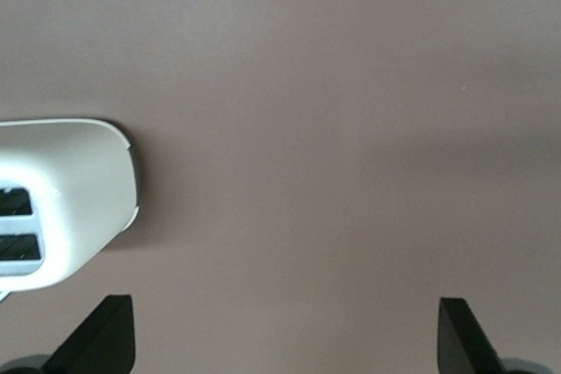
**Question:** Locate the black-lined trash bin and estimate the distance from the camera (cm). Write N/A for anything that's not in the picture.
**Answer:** N/A

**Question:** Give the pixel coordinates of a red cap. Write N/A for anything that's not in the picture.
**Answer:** N/A

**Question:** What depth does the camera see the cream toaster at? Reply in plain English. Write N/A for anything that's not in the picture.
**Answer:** 49 centimetres or so.

